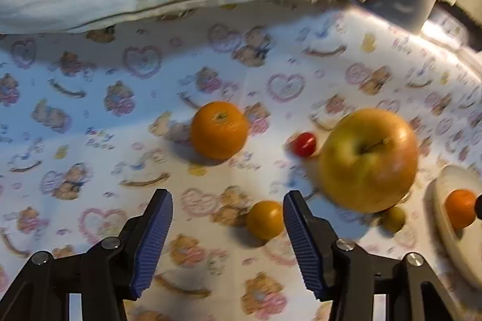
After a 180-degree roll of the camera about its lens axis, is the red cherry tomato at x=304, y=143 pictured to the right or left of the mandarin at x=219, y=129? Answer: Left.
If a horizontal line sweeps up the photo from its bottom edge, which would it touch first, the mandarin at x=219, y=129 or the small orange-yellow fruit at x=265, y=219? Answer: The small orange-yellow fruit.
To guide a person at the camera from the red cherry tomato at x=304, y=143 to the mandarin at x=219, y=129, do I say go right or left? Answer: Left.
